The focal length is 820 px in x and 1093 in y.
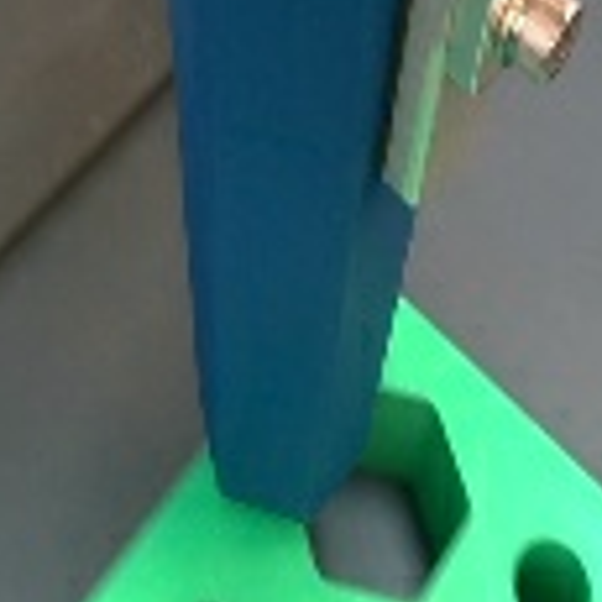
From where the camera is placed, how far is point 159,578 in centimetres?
23.7

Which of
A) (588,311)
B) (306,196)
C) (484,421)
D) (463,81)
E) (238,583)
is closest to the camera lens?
(463,81)

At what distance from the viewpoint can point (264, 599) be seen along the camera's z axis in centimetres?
23.6

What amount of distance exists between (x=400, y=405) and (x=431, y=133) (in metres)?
0.149

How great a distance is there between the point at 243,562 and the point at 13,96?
0.179 metres

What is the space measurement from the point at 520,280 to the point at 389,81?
0.744 feet

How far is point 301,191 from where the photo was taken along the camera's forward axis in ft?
0.460

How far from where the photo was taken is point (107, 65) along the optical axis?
1.155 ft

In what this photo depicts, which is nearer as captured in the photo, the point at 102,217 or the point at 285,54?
the point at 285,54

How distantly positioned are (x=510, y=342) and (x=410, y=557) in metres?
0.079

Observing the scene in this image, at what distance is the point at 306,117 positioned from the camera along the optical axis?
0.424ft

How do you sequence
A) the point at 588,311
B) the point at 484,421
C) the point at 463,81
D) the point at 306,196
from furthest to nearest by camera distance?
1. the point at 588,311
2. the point at 484,421
3. the point at 306,196
4. the point at 463,81

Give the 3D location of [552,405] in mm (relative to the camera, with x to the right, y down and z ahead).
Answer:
(94, 29, 318)

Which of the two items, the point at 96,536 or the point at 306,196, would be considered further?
the point at 96,536

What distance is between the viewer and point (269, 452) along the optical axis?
0.204m

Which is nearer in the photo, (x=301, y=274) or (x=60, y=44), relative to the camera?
(x=301, y=274)

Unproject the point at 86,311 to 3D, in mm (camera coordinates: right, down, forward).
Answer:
(-86, 3, 325)

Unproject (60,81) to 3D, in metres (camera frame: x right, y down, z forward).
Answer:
(-0.102, -0.070, 0.339)

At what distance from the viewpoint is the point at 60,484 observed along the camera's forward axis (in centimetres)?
29.7

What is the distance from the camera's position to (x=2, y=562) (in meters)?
0.286

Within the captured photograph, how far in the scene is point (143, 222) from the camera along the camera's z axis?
0.343 metres

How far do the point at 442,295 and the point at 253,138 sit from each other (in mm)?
211

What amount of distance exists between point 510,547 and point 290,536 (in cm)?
6.3
